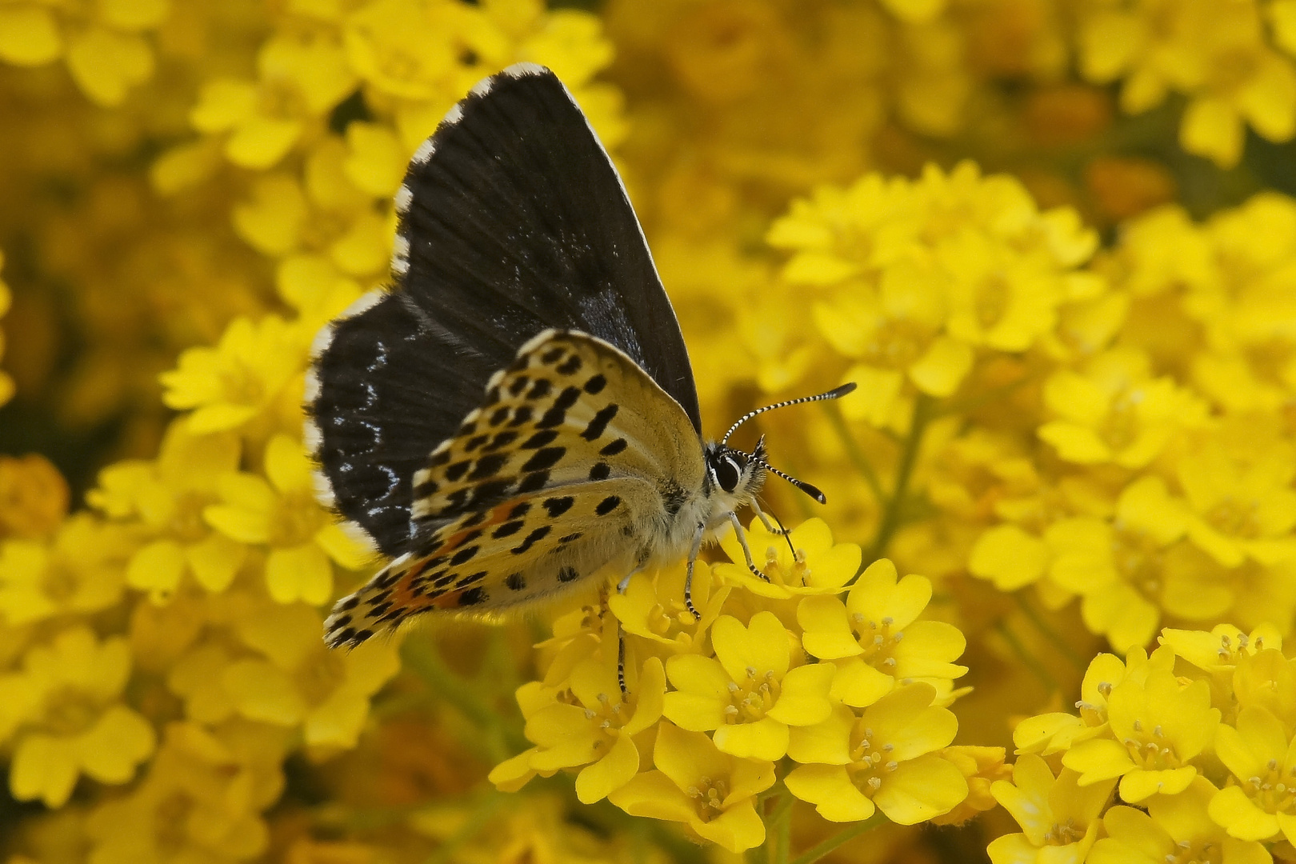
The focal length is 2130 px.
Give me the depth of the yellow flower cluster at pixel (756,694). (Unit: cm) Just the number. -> 5.2
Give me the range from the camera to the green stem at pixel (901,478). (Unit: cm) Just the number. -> 6.5
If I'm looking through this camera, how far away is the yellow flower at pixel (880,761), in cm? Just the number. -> 5.2
